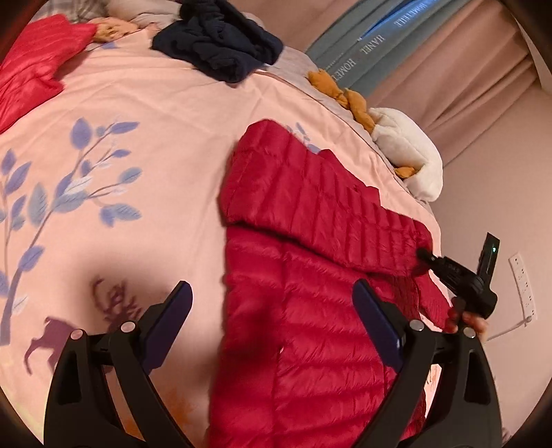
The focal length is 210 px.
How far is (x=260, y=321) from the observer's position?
17.2 cm

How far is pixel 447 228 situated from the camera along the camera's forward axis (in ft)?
3.554

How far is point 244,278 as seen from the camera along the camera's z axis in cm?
18.8

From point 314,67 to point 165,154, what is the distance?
1.054 metres

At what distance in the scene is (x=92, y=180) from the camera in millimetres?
152

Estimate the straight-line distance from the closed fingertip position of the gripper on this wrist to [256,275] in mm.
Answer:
68

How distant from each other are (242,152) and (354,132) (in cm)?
44.1

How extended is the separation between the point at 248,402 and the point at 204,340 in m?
0.064

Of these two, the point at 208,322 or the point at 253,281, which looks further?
the point at 253,281

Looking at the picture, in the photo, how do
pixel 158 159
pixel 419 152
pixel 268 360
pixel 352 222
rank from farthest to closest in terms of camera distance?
pixel 419 152 > pixel 352 222 > pixel 158 159 > pixel 268 360

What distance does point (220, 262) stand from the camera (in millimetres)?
199

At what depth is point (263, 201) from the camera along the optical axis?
0.230m

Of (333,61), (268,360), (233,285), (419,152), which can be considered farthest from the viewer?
(333,61)

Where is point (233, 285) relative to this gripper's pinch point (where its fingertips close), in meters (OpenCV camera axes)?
(-0.036, 0.020, 0.053)

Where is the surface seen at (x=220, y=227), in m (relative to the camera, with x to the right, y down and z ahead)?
(-0.057, 0.003, 0.221)

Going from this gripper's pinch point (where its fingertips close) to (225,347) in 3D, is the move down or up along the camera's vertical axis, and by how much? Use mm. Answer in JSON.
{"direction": "down", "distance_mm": 67}

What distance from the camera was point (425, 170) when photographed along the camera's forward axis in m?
0.671

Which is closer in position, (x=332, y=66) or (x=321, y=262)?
(x=321, y=262)

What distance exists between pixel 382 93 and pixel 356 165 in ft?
2.786

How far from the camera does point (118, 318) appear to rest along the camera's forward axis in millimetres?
118

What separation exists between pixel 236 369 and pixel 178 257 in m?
0.109

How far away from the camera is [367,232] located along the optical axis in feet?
1.014

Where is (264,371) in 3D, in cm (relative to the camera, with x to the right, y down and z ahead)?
(-0.8, 12.3, 14.8)

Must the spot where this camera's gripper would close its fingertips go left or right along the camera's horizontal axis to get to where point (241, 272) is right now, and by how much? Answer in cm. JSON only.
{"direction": "left", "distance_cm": 2.9}

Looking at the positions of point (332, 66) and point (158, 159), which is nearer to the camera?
point (158, 159)

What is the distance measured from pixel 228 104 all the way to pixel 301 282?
35.0 cm

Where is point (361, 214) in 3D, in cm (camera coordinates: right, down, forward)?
(13.8, -1.7, 31.9)
